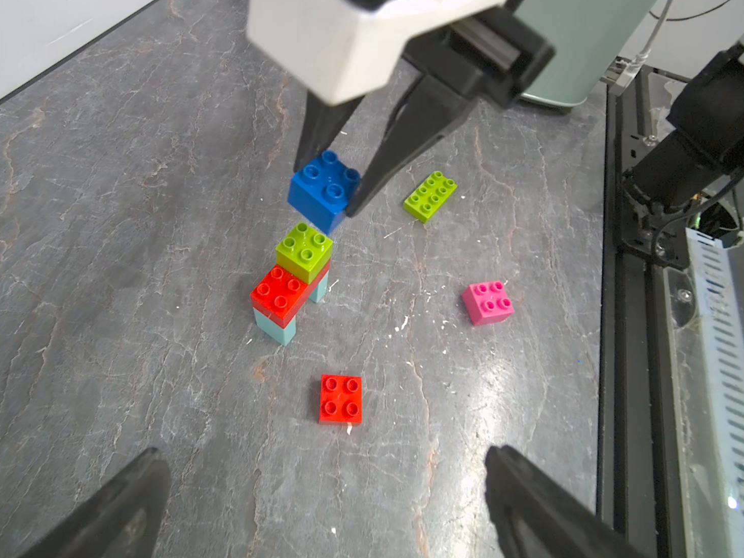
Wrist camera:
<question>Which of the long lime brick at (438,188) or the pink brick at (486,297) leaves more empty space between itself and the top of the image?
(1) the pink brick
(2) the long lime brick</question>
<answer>1</answer>
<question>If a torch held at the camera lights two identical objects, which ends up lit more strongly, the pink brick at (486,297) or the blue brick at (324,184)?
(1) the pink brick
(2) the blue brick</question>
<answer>2</answer>
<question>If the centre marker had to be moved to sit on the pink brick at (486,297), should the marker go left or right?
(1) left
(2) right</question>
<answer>2</answer>
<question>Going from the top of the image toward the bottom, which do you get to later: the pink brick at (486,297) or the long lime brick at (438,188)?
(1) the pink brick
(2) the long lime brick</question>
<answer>1</answer>
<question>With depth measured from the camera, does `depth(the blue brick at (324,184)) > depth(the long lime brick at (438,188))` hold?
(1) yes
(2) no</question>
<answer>2</answer>
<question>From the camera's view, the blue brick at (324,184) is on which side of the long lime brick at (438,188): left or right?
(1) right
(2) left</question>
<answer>2</answer>
